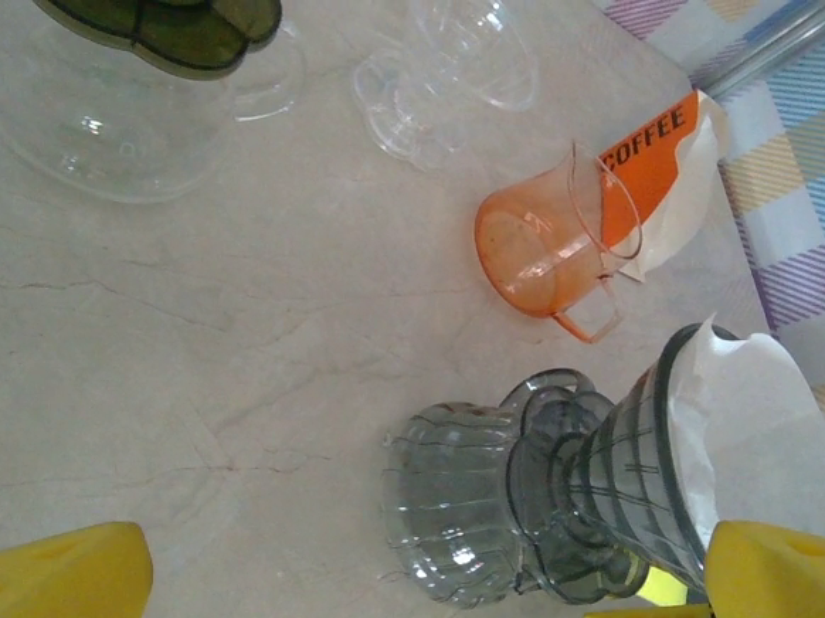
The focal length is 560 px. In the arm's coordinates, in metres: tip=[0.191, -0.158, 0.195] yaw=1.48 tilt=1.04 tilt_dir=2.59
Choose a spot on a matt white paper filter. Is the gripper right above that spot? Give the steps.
Matt white paper filter: at (771, 427)
Spot straight below the gripper: (155, 580)
Offset right in the picture: about 0.148 m
Offset up in the picture: about 0.046 m
Picture right, in the arm's axes = (cos(yaw), sin(yaw)) = (cos(1.48), sin(1.48)) = (0.091, 0.996)
Picture up, in the arm's axes = (-sin(yaw), cos(yaw)) = (-0.996, 0.091)
Move = offset right * picture right + offset up * picture up = 0.148 * (0.091, 0.996) + 0.046 * (-0.996, 0.091) = (-0.032, 0.152) m
Target = tip + move = (0.191, -0.158) + (-0.032, 0.152) = (0.159, -0.006) m
Length of the move = sqrt((-0.032)^2 + 0.152^2) = 0.155 m
Lined up (within 0.02 m)? 0.155 >= 0.02, so no
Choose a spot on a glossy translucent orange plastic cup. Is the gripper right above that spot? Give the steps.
Glossy translucent orange plastic cup: at (537, 248)
Spot straight below the gripper: (155, 580)
Offset right in the picture: about 0.204 m
Offset up in the picture: about 0.218 m
Picture right, in the arm's axes = (cos(yaw), sin(yaw)) = (cos(1.48), sin(1.48)) = (0.091, 0.996)
Picture up, in the arm's axes = (-sin(yaw), cos(yaw)) = (-0.996, 0.091)
Move = offset right * picture right + offset up * picture up = 0.204 * (0.091, 0.996) + 0.218 * (-0.996, 0.091) = (-0.199, 0.223) m
Target = tip + move = (0.191, -0.158) + (-0.199, 0.223) = (-0.008, 0.065) m
Length of the move = sqrt((-0.199)^2 + 0.223^2) = 0.299 m
Lined up (within 0.02 m)? 0.299 >= 0.02, so no
